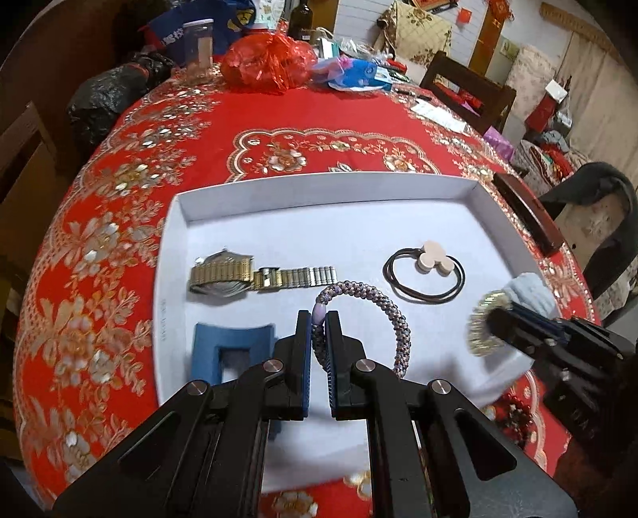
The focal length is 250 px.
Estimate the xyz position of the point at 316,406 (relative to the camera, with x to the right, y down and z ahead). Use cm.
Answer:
(0.0, 8.9, 13.3)

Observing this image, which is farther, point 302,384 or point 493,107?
point 493,107

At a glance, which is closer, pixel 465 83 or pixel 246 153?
pixel 246 153

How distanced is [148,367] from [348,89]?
0.565 m

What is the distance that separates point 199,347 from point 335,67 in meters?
0.538

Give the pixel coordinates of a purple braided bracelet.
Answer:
(392,315)

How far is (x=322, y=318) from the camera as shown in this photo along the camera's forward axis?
124 millimetres

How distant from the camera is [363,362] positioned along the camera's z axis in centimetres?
7.9

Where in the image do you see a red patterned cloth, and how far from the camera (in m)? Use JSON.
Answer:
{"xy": [120, 191], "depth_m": 0.215}

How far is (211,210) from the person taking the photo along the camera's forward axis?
0.195m

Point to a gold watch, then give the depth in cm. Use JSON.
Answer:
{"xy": [223, 273], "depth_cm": 16.0}

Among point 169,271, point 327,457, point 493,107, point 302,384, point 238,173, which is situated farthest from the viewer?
point 493,107

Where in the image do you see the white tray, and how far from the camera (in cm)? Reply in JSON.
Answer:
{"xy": [319, 185], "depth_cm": 21.0}

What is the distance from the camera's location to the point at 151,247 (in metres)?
0.181

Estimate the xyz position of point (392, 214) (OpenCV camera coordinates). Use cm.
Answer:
(7.5, -4.6, 23.1)

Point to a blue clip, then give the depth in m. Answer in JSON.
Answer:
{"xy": [207, 351], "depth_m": 0.119}

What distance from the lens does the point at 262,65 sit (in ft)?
1.211

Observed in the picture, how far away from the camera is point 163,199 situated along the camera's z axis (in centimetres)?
21.3

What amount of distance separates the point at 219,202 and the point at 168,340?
12.0 cm

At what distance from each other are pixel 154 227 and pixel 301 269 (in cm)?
14.6

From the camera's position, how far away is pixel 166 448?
0.152 ft

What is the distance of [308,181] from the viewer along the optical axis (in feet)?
0.671
